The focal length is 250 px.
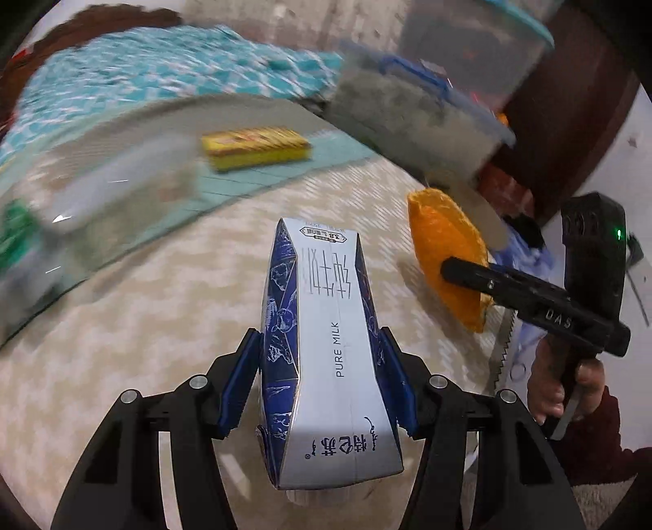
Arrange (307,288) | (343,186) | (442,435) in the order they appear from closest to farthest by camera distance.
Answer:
(442,435) → (307,288) → (343,186)

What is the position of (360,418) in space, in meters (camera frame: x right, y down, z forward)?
(0.013, 0.046, 0.070)

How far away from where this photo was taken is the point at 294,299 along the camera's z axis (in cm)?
9.3

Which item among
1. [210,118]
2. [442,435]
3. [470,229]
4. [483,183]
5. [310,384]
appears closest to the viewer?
[442,435]

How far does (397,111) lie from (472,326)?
501mm

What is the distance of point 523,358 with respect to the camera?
0.532 m

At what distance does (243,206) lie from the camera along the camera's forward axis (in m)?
0.214

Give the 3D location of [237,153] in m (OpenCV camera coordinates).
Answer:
(-0.088, -0.129, 0.235)

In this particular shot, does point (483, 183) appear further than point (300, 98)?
Yes

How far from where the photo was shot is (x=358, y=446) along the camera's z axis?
6.4 centimetres

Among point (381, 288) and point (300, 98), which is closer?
point (381, 288)

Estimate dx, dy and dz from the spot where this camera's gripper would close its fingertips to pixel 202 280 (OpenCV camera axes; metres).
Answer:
(-0.081, -0.031, 0.029)

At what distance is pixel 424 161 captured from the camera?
19.73 inches

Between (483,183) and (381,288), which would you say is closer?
(381,288)

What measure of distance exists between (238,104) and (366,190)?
1.024 feet

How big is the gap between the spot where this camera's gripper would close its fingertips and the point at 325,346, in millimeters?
49

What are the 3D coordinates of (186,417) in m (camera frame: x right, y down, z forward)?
(-0.037, 0.040, 0.054)

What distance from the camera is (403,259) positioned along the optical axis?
0.237 meters

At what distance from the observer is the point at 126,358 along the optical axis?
11.2cm

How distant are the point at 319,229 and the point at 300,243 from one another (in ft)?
0.047

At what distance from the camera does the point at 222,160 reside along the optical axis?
229mm

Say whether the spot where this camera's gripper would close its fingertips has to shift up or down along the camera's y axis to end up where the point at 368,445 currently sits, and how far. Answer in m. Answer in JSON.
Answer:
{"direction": "down", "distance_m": 0.020}

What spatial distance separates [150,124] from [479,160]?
642mm

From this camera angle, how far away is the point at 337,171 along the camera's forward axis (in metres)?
0.298

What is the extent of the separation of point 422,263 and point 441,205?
4.7 centimetres

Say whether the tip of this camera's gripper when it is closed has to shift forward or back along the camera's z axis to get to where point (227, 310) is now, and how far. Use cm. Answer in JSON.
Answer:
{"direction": "forward", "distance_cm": 2.4}

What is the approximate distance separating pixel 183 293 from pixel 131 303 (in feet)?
0.130
